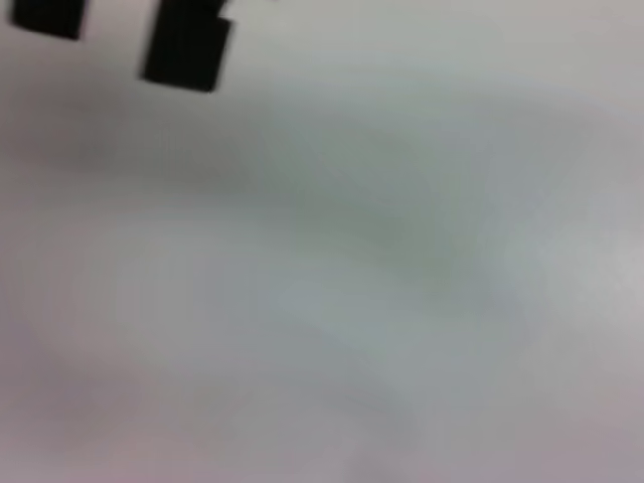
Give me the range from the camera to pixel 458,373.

25.3cm

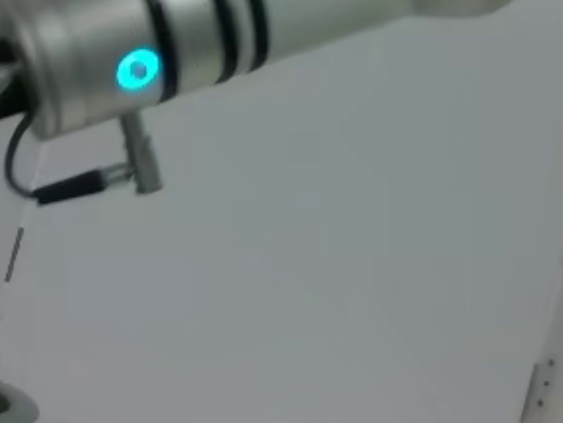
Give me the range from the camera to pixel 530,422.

86.3cm

